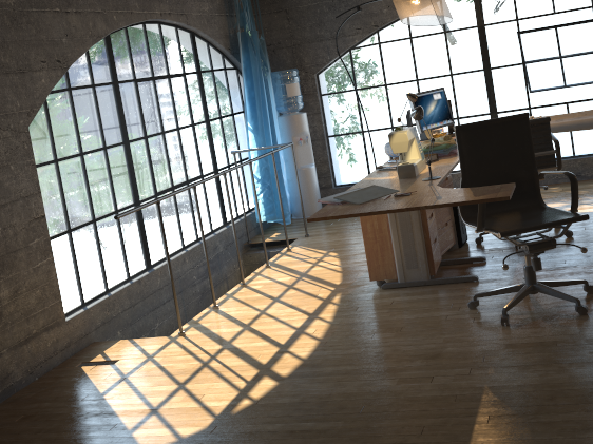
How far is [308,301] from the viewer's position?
595 cm

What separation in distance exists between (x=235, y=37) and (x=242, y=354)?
14.6 feet

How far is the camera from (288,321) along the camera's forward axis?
556 centimetres

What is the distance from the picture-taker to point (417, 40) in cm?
2409

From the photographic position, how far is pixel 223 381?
4651 millimetres

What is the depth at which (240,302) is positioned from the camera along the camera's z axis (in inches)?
245

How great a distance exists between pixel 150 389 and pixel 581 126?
150 inches

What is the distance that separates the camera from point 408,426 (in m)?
3.73

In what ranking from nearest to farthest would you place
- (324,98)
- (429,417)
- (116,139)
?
(429,417), (324,98), (116,139)

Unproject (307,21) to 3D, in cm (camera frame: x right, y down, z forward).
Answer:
(11, -200, 918)

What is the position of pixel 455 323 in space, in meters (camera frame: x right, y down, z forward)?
(0.84, 0.53, 4.97)

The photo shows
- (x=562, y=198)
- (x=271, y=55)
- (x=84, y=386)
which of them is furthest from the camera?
(x=271, y=55)

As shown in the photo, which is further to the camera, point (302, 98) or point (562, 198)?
point (302, 98)

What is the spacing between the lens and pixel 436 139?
6165 mm

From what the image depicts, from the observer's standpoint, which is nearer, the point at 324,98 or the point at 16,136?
the point at 16,136

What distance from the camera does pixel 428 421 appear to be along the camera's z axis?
375 centimetres

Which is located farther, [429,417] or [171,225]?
[171,225]

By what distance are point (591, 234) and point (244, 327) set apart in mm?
2574

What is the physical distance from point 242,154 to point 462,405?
2422 centimetres

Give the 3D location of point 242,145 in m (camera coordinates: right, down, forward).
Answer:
(-1.64, -2.32, 27.93)

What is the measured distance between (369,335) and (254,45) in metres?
4.30

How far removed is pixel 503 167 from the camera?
5.13 metres

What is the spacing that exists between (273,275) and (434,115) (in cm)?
179
